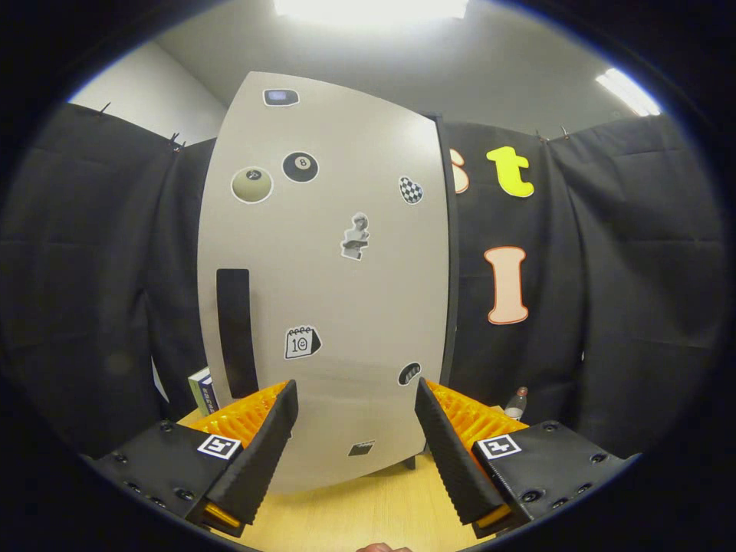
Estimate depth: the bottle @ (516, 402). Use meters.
0.548
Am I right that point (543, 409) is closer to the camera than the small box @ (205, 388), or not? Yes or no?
No
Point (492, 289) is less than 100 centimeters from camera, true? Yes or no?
Yes
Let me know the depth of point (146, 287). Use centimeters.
77.6
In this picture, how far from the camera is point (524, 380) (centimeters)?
78.7
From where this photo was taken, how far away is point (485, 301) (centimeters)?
83.1
